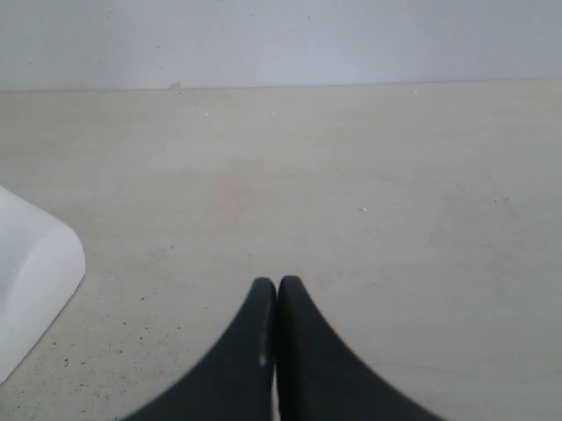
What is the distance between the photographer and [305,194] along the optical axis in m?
0.443

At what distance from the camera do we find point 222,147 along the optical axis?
0.533 m

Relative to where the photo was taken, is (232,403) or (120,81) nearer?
(232,403)

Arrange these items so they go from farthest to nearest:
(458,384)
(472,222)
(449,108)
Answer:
(449,108) → (472,222) → (458,384)

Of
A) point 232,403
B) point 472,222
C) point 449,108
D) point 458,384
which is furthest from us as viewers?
point 449,108

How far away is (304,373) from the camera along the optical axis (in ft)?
0.238

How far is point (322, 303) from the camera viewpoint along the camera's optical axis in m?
0.330

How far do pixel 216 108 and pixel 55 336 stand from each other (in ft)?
1.274

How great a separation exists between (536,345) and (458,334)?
49 mm

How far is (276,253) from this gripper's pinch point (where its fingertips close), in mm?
258

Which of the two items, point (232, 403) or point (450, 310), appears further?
point (450, 310)

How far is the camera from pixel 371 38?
24.23 inches

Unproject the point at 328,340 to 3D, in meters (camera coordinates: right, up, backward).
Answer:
(0.009, -0.029, -0.084)

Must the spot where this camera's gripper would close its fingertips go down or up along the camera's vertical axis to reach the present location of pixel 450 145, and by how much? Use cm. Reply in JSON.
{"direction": "up", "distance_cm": 8.7}

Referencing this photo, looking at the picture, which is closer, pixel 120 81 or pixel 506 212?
pixel 506 212

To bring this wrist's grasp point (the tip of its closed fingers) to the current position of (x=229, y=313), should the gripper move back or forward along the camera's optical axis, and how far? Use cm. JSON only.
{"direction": "forward", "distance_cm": 20.9}

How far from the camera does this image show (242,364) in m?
0.075

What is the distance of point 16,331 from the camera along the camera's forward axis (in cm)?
29.5

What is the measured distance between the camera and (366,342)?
301mm

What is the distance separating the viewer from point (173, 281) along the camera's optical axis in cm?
35.9

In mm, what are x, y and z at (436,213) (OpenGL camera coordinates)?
(147, -20, -407)

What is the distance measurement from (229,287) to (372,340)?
11.8 cm

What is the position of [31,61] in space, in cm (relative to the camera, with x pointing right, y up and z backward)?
(-39.3, 20.7, -69.1)

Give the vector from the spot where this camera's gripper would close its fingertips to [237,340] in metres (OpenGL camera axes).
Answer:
(-0.008, 0.003, 0.037)

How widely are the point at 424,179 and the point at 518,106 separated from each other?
22.5 cm

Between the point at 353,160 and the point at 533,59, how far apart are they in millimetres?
333

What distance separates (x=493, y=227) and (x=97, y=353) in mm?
338
